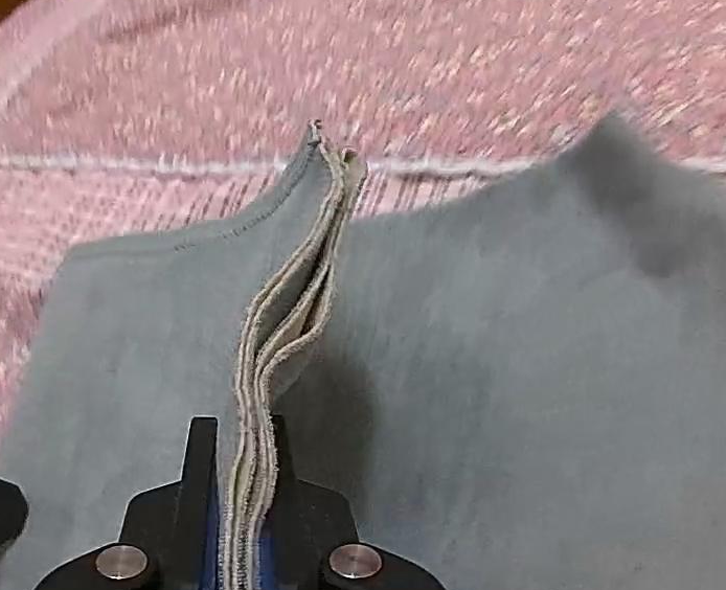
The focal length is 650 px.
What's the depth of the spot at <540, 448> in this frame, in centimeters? 16.7cm.
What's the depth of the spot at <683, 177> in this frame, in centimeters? 17.5cm.
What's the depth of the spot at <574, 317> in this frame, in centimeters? 18.3cm.
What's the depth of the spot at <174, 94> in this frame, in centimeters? 33.6cm.
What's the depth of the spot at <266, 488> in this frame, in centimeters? 10.0cm.
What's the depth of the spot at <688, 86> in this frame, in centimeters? 22.0cm.
